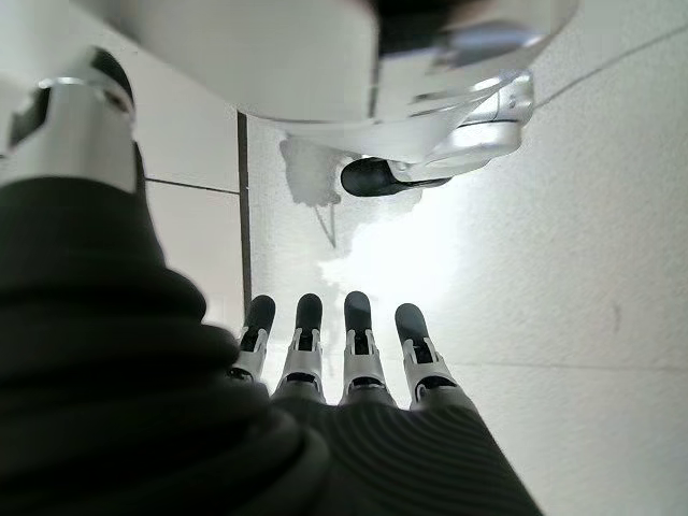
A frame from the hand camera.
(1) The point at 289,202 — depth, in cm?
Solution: around 59.9cm
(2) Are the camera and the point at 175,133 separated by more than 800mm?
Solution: no
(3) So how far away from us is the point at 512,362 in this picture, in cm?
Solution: around 58.8cm
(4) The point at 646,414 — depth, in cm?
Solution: around 57.3cm
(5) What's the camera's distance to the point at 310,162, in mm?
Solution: around 590mm
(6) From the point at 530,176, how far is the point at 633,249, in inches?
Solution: around 7.8in
